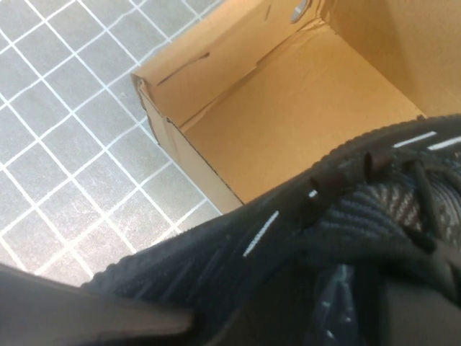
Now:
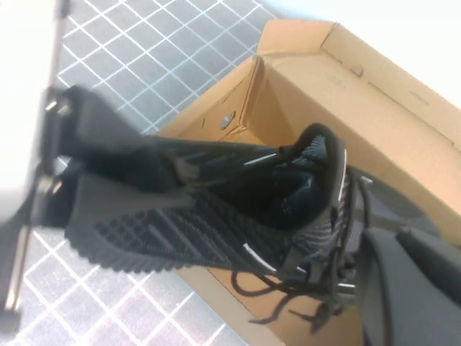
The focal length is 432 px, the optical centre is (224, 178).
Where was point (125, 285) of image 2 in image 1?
[159, 225]
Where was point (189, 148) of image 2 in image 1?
moved
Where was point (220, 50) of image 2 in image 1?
out of view
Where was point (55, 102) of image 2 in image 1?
out of view
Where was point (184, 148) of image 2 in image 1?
moved
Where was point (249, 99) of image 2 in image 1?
out of view
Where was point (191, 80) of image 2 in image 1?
out of view
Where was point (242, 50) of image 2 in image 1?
out of view
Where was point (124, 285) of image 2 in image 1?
[157, 224]
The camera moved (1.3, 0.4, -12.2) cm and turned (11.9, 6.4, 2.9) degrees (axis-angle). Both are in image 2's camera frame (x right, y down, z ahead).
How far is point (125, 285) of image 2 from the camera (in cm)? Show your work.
Match in image 1: (159, 225)
Lens distortion: small
With the camera's turn undone = (159, 225) rotated by (-11.9, -6.4, -2.9) degrees = (109, 326)
Shift in y = 326 - 285 = 41 px
Pixels from centre = 326 - 178 = 148 px
Depth = (focal length × move down - pixels from centre × move ahead) / shift = (432 × 0.4 - 148 × (-12.2)) / 41 = (172.8 - (-1805.6)) / 41 = 1978.4 / 41 = 48.3 cm
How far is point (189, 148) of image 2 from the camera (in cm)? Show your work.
Match in image 1: it moved, so can't triangulate
Depth ≈ 24.8 cm
